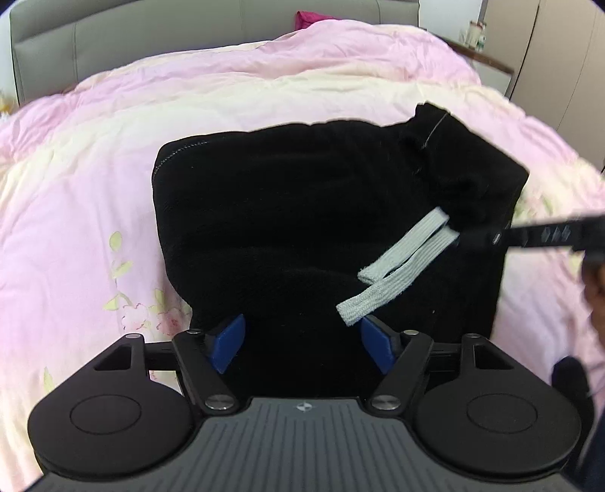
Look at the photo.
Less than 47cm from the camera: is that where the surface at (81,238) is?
Yes.

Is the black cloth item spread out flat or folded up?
It looks folded up.

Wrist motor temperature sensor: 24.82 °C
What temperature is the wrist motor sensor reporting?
24.82 °C

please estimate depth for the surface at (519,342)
Approx. 20.3cm.

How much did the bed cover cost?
The photo can't show that.

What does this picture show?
A gripper with two jaws is in front of a piece of black fabric with pale grey strips, lying on a bed with a pink and cream floral cover and a grey headboard, while part of another dark device shows at the right.

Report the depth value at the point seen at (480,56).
Approx. 106.1cm.

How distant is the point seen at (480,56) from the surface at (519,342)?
Approx. 165.0cm.

